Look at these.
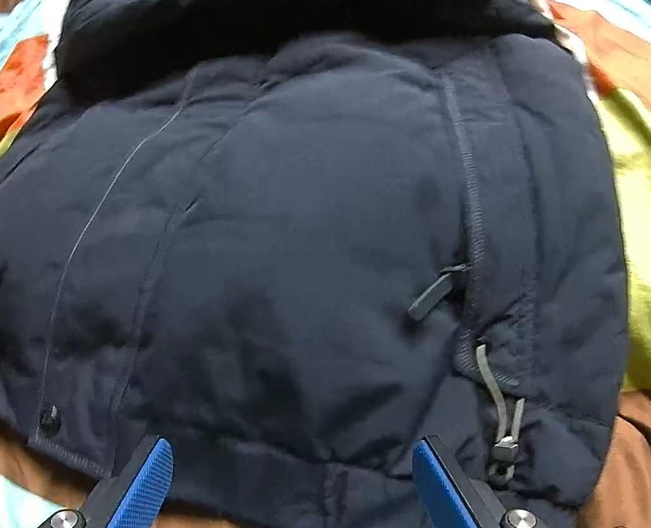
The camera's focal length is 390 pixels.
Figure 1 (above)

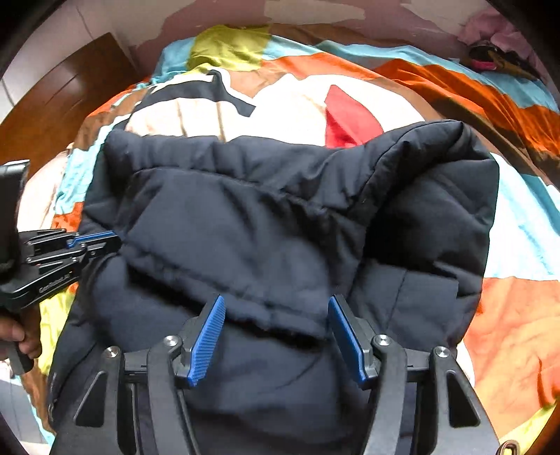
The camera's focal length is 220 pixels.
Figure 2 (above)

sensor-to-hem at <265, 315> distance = 115mm
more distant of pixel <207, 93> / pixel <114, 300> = pixel <207, 93>
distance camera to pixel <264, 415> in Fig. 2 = 86mm
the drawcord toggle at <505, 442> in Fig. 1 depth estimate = 141mm
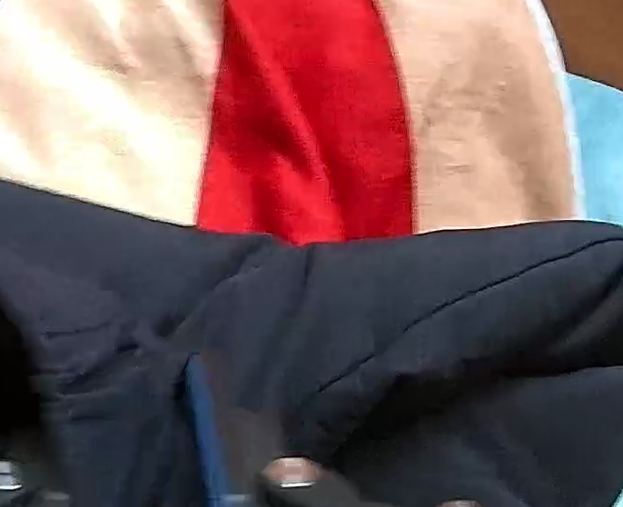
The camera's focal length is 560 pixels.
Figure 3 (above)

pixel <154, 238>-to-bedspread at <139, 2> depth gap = 79mm
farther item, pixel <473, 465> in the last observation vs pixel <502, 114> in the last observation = pixel <502, 114> in the last observation
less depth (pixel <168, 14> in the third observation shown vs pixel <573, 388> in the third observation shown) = pixel <573, 388> in the third observation shown
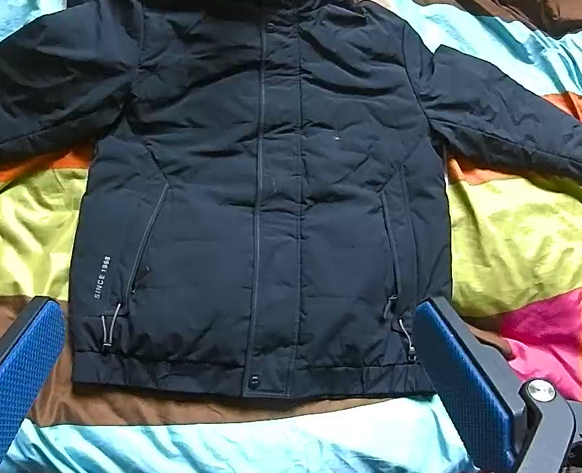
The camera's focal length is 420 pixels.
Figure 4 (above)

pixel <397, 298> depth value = 546mm
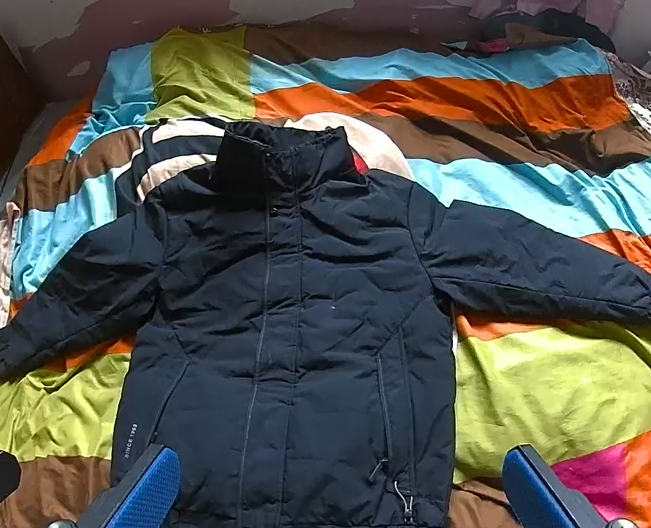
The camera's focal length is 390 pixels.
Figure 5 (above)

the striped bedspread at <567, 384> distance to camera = 471mm
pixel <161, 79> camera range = 901mm
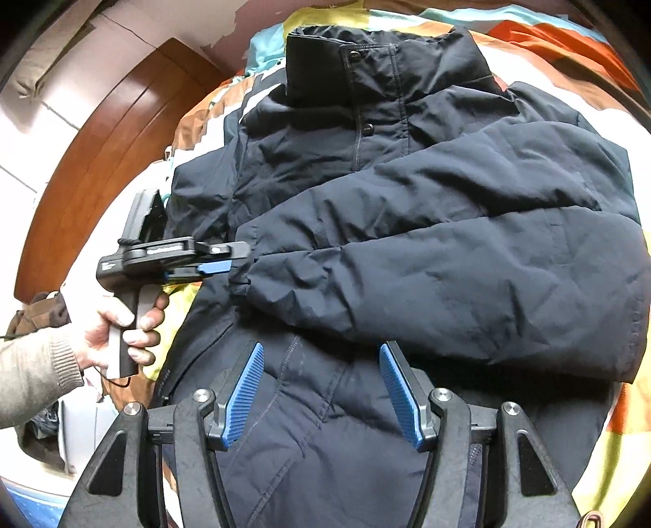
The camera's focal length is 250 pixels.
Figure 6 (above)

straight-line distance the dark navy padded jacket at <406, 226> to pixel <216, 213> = 304mm
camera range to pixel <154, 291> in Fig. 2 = 138mm
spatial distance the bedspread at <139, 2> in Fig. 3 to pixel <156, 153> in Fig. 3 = 69mm
